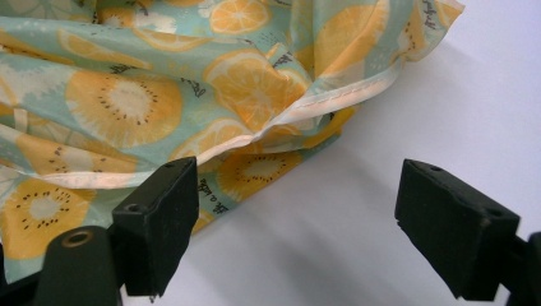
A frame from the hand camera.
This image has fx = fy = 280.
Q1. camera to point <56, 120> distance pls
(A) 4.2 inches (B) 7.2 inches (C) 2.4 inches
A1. (A)

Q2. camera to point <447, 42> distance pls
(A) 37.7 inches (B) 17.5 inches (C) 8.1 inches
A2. (C)

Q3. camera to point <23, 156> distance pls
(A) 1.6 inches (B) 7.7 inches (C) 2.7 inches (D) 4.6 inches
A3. (D)

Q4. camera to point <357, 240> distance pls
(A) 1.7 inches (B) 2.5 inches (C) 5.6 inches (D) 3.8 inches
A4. (C)

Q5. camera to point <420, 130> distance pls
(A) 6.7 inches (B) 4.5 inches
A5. (A)

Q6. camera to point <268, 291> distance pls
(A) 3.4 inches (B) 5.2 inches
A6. (B)

